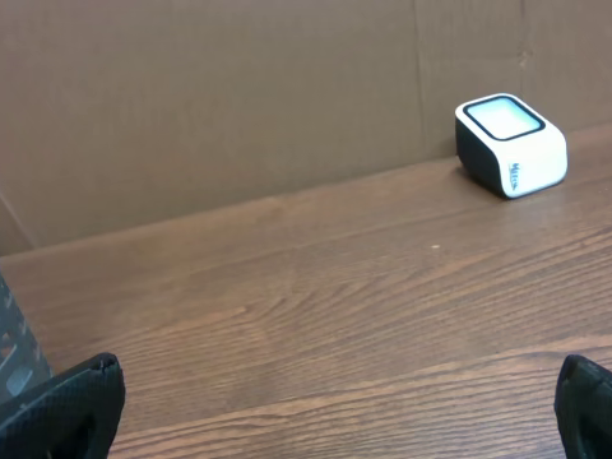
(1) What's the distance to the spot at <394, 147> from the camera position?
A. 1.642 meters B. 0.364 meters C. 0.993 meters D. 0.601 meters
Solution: D
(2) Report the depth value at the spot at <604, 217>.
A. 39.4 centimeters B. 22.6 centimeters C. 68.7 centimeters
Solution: A
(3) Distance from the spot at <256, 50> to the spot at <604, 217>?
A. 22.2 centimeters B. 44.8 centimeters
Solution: B
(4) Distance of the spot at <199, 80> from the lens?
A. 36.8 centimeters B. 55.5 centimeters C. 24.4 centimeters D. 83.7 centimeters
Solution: B
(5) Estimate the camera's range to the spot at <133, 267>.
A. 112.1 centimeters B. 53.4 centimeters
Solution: B
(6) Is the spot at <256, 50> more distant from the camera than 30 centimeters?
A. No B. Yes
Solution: B
